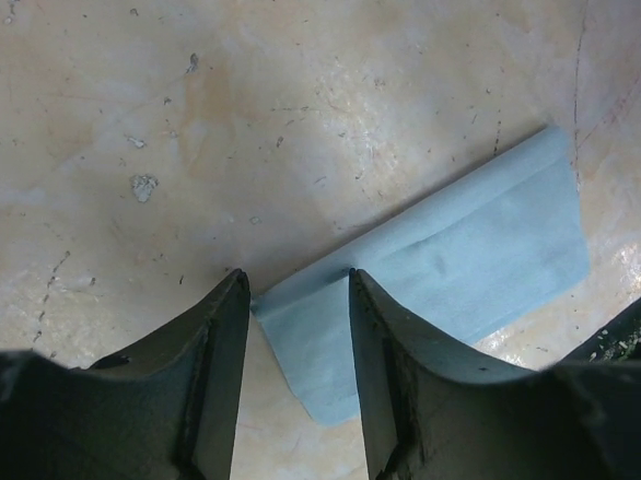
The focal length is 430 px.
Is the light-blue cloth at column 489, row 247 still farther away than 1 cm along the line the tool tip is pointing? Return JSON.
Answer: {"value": true}
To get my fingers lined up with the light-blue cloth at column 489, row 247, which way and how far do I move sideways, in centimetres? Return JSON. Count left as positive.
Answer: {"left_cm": -7.6}
